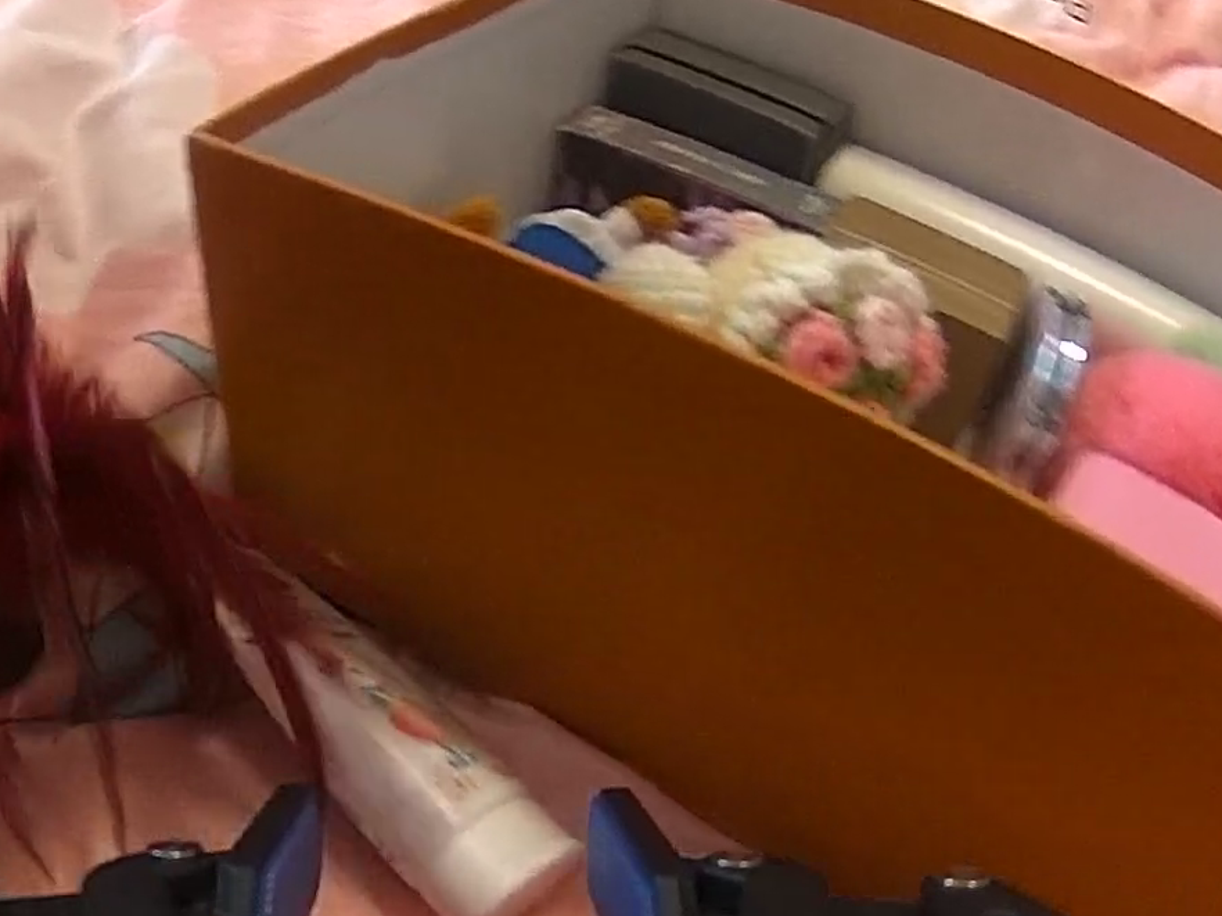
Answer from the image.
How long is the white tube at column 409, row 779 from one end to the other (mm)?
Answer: 68 mm
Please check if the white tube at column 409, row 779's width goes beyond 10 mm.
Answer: yes
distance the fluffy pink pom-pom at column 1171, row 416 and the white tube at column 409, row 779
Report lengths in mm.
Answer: 205 mm
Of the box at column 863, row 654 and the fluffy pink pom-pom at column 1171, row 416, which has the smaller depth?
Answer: the box
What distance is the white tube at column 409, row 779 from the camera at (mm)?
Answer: 190 mm
